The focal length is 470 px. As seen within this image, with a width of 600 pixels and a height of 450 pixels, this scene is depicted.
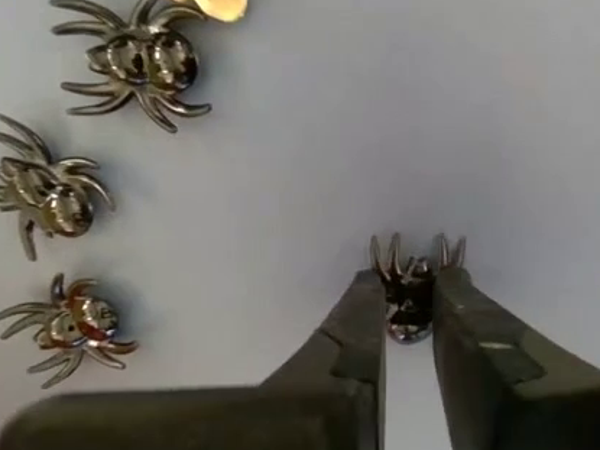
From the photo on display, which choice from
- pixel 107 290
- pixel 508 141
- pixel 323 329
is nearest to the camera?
pixel 323 329

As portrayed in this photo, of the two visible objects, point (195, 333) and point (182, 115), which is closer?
point (182, 115)

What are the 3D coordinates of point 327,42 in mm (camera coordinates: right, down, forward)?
(6, -39, 99)

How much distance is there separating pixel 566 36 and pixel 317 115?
0.055 metres

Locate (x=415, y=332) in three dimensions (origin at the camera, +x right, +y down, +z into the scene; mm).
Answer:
(28, 26, 111)

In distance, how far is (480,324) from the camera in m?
0.073

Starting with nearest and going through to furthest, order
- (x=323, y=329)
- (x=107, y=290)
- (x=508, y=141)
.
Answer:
(x=323, y=329), (x=508, y=141), (x=107, y=290)

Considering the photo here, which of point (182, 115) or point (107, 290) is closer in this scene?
point (182, 115)

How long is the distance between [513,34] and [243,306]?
8.9 centimetres

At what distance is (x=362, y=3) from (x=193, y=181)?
2.15 inches

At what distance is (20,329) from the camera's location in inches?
5.16

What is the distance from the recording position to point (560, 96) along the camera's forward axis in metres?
0.094

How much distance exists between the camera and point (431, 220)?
0.351 feet

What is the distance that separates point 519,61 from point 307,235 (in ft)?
0.200

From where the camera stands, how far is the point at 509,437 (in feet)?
0.190

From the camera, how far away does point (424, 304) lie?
0.353 feet

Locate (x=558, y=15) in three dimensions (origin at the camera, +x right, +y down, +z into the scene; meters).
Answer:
(0.053, -0.043, 0.090)

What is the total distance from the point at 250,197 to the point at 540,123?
0.067 m

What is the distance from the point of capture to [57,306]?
12.5 cm

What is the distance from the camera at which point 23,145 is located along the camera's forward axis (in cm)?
11.2

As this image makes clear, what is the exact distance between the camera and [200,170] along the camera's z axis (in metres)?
0.112

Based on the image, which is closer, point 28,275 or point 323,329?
point 323,329
